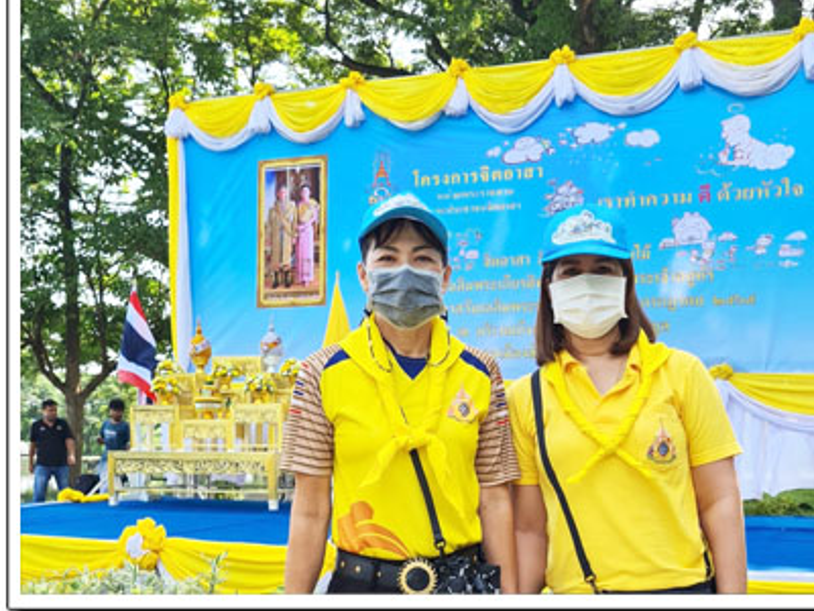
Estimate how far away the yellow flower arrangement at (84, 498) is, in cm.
695.3
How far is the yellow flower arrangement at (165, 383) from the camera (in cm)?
705.9
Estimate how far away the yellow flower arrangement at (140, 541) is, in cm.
526.8
